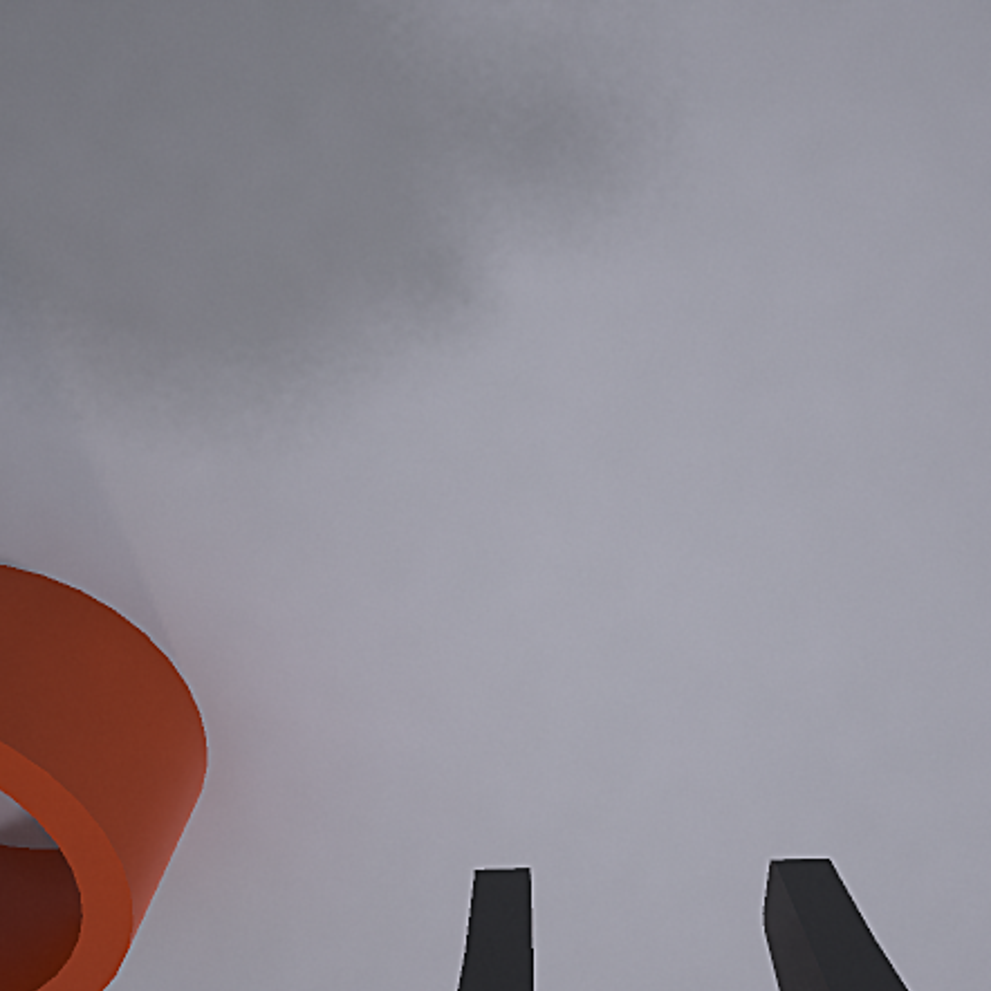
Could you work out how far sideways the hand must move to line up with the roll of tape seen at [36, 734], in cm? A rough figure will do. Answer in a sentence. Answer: For the fingers to line up with the roll of tape seen at [36, 734], the hand should shift 10cm to the left.
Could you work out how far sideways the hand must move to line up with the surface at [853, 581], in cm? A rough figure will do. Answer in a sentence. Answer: For the fingers to line up with the surface at [853, 581], the hand should shift 6cm to the right.
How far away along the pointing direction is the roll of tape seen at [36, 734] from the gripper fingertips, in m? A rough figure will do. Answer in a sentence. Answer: In the pointing direction, the distance still to close between the jaws and the roll of tape seen at [36, 734] is 0.07m.
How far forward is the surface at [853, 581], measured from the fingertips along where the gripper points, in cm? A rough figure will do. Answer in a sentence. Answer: Only counting the approach direction, the surface at [853, 581] is forward of the fingertip plane by 11cm.
